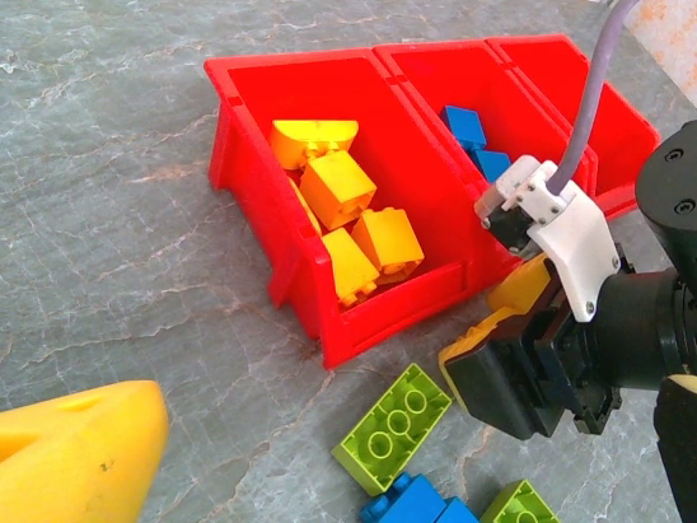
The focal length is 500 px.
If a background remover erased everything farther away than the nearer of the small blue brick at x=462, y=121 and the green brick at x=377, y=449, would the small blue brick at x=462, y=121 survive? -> No.
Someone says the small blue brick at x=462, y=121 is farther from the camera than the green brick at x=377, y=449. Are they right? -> Yes.
